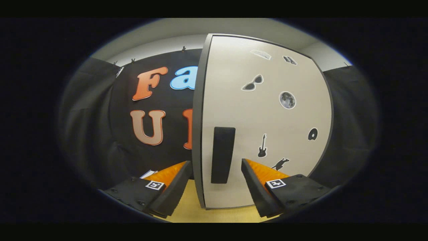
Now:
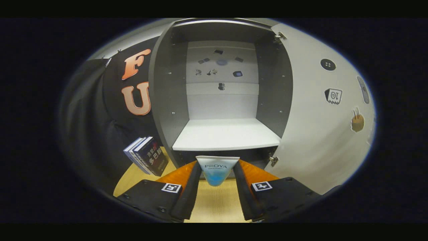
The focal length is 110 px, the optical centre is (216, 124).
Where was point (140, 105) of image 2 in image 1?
[150, 134]
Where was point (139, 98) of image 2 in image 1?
[150, 127]
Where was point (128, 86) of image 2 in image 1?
[139, 109]
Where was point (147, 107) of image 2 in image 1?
[159, 139]
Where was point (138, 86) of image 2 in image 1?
[150, 113]
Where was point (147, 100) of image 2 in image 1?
[160, 131]
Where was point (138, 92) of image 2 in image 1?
[150, 120]
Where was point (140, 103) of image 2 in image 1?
[150, 133]
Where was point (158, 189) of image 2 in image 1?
on the gripper
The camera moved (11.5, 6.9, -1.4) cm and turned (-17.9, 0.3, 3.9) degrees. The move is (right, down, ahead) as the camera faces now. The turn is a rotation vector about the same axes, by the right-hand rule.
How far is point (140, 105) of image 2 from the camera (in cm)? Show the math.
Match in image 1: (150, 134)
Lens distortion: too large to triangulate
Depth by eye ≈ 69.6 cm
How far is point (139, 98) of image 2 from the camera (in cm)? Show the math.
Match in image 1: (150, 127)
Lens distortion: too large to triangulate
Depth by eye ≈ 67.3 cm
